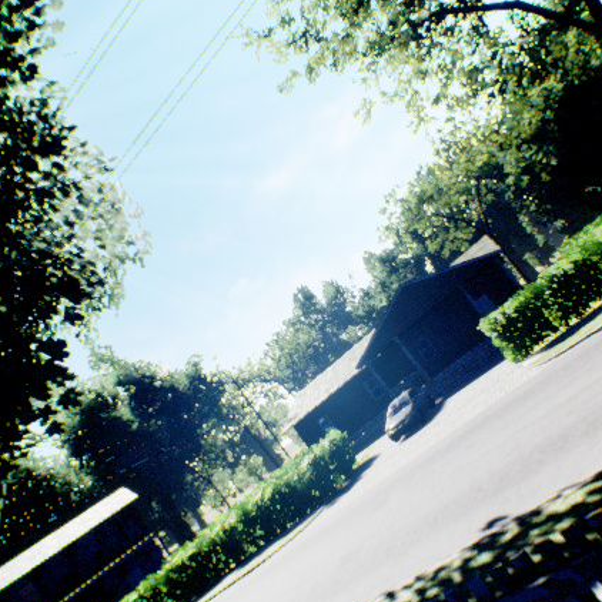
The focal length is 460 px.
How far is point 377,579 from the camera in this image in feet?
26.8

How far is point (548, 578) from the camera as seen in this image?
2.86 metres

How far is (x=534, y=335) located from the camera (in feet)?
58.2

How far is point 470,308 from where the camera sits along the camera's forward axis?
3085cm

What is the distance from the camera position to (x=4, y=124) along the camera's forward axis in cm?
1074

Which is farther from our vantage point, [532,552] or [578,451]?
[578,451]

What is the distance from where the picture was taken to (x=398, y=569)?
25.8 feet

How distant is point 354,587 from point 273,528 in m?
14.5

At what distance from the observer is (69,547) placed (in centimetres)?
3715

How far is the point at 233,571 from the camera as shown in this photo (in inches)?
847

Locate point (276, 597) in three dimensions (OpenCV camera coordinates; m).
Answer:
(-0.65, 8.09, 12.12)

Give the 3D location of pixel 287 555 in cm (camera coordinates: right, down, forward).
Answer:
(-44, 918, 1603)

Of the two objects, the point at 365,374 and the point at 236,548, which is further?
the point at 365,374

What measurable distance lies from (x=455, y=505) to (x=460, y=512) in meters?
0.49

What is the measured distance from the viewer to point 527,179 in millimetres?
57723

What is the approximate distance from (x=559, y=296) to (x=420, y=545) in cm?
1235

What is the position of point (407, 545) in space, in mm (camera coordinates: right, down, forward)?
(2115, 4822, 8621)

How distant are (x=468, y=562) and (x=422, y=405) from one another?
56.5 feet

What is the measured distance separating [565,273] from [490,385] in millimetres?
5206

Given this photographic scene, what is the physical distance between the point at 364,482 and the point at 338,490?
4237 mm

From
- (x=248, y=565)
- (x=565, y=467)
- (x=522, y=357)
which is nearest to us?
(x=565, y=467)

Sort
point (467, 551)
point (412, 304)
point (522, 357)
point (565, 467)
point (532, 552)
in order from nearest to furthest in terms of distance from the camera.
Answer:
point (532, 552) < point (467, 551) < point (565, 467) < point (522, 357) < point (412, 304)

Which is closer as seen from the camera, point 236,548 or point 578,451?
point 578,451
